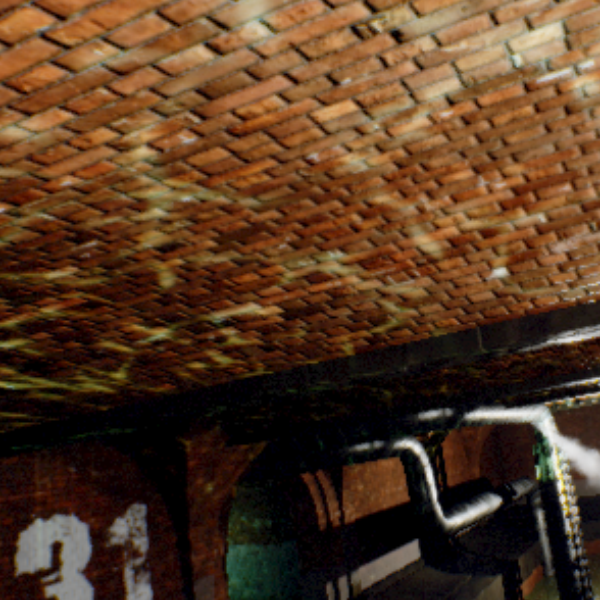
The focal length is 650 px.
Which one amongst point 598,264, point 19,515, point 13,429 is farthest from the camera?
point 19,515

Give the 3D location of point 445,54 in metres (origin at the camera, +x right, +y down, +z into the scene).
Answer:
(0.40, -0.66, 1.74)

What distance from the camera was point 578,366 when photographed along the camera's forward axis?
7.99 meters

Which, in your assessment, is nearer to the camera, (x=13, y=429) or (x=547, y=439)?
(x=13, y=429)

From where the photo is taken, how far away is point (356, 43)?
5.50 ft

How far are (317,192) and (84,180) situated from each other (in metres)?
0.79

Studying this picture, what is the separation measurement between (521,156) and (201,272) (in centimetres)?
165

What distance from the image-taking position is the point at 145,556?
35.2ft

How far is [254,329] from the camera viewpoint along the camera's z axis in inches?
159

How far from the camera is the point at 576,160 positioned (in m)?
2.36

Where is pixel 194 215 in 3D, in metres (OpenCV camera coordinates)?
(-0.37, -0.33, 2.70)

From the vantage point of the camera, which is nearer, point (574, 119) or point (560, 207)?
point (574, 119)

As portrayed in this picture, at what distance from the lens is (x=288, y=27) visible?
160cm

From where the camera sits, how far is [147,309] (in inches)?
147

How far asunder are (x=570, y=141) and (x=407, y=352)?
2167mm

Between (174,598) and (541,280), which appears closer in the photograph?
(541,280)

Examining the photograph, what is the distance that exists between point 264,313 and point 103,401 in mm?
2073

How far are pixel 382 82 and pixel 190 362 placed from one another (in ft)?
9.91

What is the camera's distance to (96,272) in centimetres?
325

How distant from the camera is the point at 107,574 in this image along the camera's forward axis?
10.1m

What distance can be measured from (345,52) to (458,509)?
1510cm

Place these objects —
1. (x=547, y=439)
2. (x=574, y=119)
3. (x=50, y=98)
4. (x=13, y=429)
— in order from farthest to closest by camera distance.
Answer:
(x=547, y=439) → (x=13, y=429) → (x=574, y=119) → (x=50, y=98)

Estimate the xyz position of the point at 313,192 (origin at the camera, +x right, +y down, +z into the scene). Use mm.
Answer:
(75, -409, 2562)
